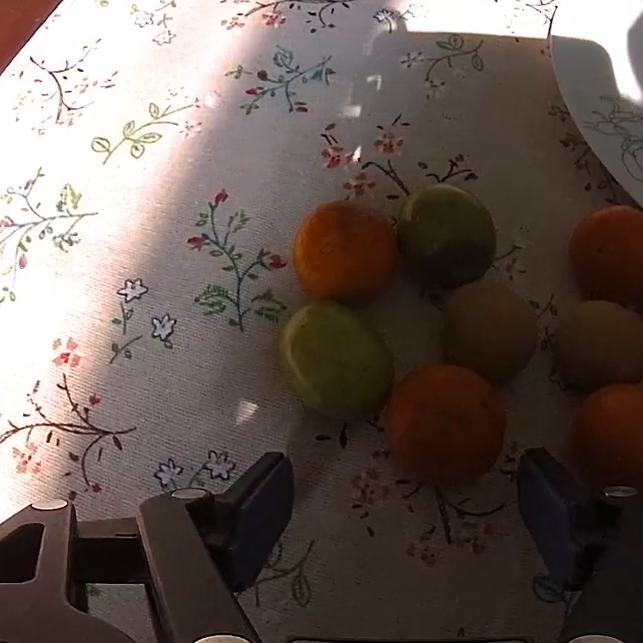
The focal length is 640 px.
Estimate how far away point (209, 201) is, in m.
0.211
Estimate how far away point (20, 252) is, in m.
0.196
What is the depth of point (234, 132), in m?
0.225
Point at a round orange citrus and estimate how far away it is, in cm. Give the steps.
Pixel: (446, 422)
Edges: (384, 412), (504, 436)
Size in the image = sqrt((504 - 384)^2 + (436 - 412)^2) = 122 px
Real size: about 3.1 cm
Depth = focal length * real size / size in the image = 640 * 3.1 / 122 = 16.3 cm
